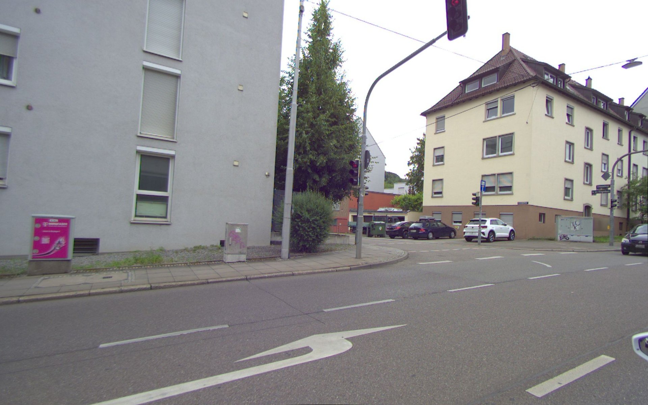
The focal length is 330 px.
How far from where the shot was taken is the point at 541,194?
2483 cm

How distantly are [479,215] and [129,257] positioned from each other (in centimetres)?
2027

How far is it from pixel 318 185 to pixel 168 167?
6.25m

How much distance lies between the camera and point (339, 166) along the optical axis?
1427 cm

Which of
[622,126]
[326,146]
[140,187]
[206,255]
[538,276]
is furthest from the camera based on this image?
[622,126]

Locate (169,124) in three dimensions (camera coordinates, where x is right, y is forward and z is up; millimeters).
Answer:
(-5421, 11473, 2668)

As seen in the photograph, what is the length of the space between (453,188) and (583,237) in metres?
9.80

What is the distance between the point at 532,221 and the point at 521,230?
118 cm

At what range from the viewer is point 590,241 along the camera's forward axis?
65.4ft

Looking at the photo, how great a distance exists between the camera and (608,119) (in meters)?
30.9

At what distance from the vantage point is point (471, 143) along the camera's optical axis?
2787 centimetres

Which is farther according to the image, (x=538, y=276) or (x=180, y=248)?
(x=180, y=248)

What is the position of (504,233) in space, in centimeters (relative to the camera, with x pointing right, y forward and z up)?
(1230, 2292, -186)

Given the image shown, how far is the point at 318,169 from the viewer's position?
1456 centimetres

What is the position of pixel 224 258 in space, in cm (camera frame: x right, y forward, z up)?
(-288, 945, -146)

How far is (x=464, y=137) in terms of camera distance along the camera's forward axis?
93.3 ft

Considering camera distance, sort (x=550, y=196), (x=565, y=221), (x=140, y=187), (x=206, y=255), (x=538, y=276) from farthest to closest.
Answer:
(x=550, y=196) → (x=565, y=221) → (x=140, y=187) → (x=206, y=255) → (x=538, y=276)

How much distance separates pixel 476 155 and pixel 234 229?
2378cm

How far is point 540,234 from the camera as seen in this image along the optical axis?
79.4ft

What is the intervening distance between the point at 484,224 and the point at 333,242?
12.7 meters

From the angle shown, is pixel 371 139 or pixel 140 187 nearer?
pixel 140 187

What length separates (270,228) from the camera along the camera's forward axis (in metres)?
13.4

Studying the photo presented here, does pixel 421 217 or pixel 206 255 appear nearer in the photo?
pixel 206 255
